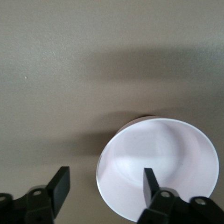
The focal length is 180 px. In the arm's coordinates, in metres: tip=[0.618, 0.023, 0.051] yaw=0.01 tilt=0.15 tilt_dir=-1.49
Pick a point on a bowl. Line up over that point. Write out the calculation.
Bowl: pixel (158, 159)
Going straight down, the gripper lands at: (107, 167)
Offset right in the image ≈ 0.058 m
Offset up in the image ≈ -0.003 m
Image right, in the arm's axes = (cos(yaw), sin(yaw)) = (cos(0.01), sin(0.01)) = (1.000, 0.010)
Image up, in the arm's axes = (-sin(yaw), cos(yaw)) = (-0.010, 1.000)
Move = offset right × image right + offset up × image up = 0.058 × (1.000, 0.010) + (-0.003) × (-0.010, 1.000) = (0.058, -0.002) m
Target = tip + move = (0.618, 0.023) + (0.058, -0.002) = (0.676, 0.021) m
Distance to move = √(0.058² + (-0.002)²) = 0.058 m
Lined up to begin with (within 0.02 m)? 0.058 ≥ 0.02, so no
